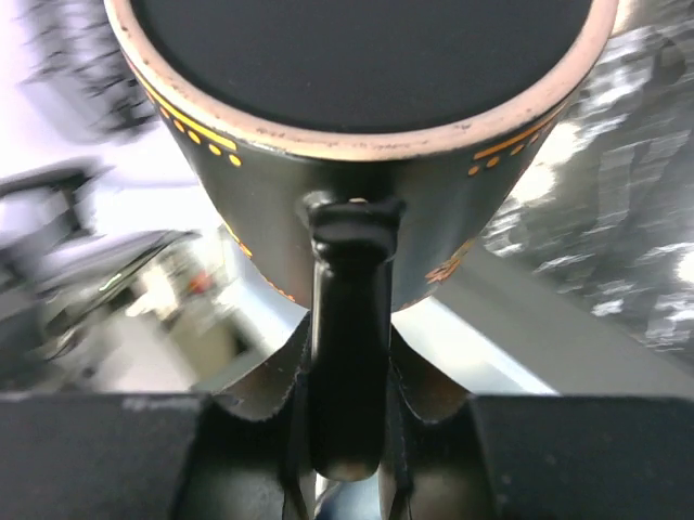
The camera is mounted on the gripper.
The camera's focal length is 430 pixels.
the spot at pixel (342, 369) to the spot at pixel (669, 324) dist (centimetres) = 35
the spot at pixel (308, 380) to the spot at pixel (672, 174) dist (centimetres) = 32
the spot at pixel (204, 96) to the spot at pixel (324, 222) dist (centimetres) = 3
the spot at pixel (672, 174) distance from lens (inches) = 12
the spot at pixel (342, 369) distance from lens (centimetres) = 9
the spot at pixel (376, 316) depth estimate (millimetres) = 94
